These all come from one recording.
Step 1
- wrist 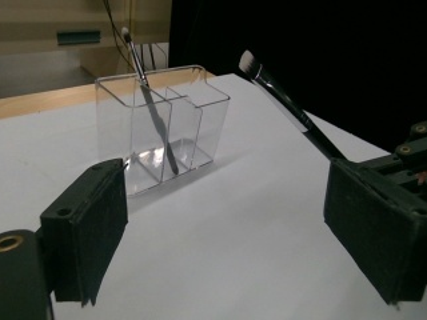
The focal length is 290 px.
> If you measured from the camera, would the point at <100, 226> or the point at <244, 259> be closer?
That would be the point at <100, 226>.
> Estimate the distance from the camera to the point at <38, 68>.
Around 178.4 cm.
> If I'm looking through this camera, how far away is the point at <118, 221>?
Somewhere near 9.1 cm.
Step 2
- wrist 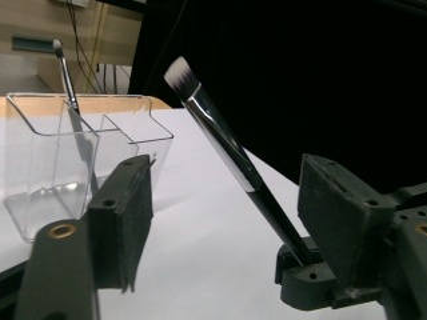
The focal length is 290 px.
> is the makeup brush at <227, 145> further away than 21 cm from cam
no
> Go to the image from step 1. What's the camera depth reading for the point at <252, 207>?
About 30.9 cm.
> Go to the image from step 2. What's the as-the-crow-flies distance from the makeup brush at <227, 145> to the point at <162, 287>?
18.7 cm or so.
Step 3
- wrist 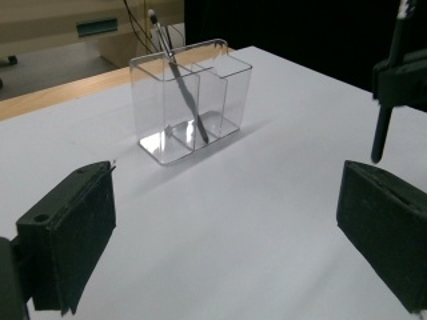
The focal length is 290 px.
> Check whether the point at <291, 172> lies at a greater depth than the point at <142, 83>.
yes
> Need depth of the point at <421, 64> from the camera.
I'd estimate 17.5 cm.
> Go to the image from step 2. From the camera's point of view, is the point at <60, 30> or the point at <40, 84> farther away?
I'd go with the point at <40, 84>.
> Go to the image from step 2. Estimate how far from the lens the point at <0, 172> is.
About 26.6 cm from the camera.
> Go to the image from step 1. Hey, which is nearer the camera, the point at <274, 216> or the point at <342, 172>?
I'd say the point at <342, 172>.
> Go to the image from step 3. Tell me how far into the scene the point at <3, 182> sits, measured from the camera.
Maybe 27.5 cm.
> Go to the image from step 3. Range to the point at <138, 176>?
The depth is 30.1 cm.
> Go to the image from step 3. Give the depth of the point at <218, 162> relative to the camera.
Looks like 33.0 cm.
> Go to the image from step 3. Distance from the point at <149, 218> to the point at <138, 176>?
5.7 cm or so.
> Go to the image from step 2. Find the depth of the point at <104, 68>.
That's 159.4 cm.
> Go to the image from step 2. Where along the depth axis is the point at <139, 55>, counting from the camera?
Somewhere near 145.9 cm.
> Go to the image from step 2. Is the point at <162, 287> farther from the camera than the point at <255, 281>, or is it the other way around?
I'd go with the point at <255, 281>.
